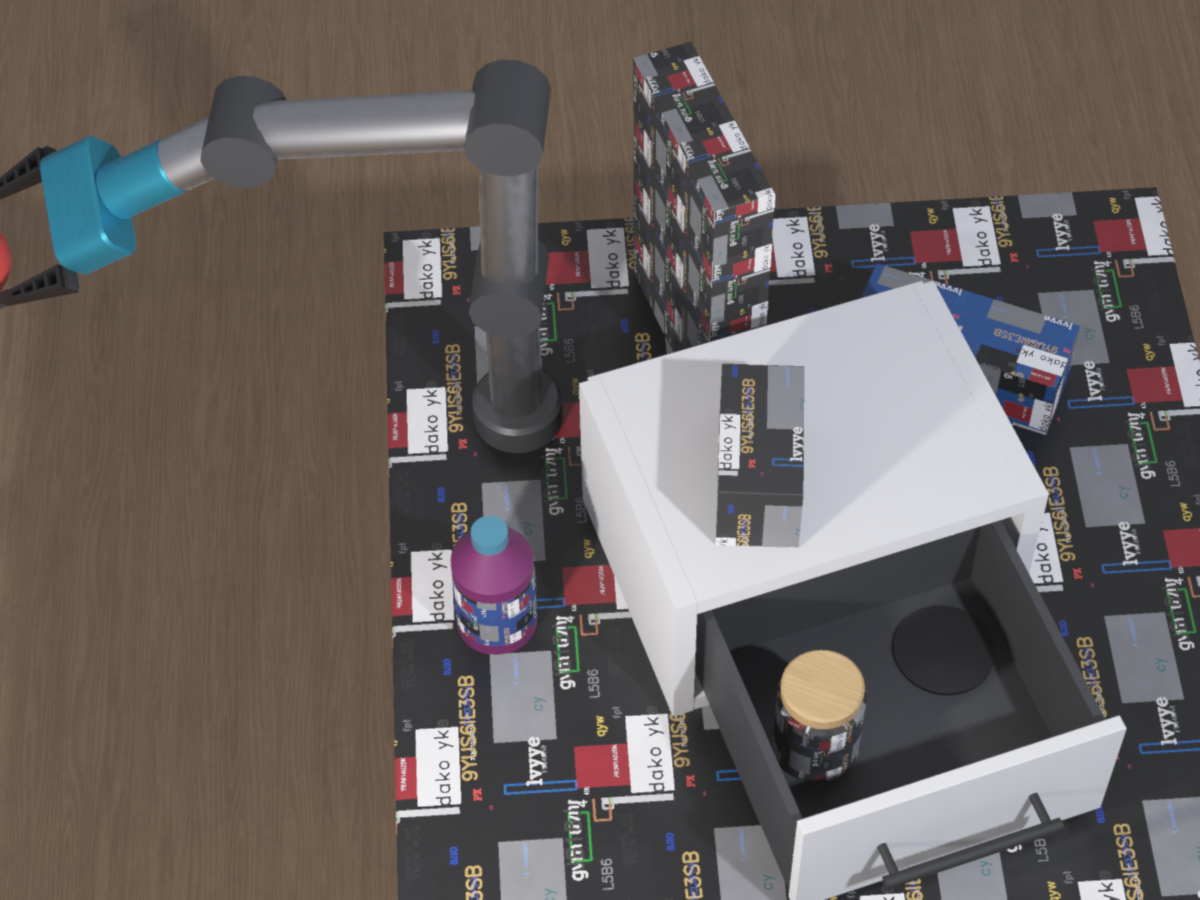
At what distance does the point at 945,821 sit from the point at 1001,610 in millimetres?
228

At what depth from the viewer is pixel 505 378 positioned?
2.219 m

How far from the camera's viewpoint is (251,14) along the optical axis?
3760mm

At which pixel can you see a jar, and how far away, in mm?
[819, 715], 1993 mm

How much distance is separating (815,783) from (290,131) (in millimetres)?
675

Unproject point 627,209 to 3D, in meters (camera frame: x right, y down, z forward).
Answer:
(0.038, -0.334, 3.539)

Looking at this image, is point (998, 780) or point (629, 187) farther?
point (629, 187)

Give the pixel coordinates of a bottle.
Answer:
(494, 587)

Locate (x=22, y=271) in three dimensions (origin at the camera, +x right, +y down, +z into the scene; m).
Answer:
(-0.792, -0.245, 3.490)

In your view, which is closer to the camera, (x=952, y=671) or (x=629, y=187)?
(x=952, y=671)

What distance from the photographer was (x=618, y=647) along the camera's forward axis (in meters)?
2.172

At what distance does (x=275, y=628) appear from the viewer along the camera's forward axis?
3.164 meters

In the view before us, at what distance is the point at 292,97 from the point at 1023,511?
6.152 ft

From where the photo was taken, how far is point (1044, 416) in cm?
227.0

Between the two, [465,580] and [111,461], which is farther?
[111,461]

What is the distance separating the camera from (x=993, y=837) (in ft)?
6.672

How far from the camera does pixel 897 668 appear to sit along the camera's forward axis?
213.3cm

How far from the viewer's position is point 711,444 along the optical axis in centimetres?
207.8

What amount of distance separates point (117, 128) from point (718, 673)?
6.182 feet
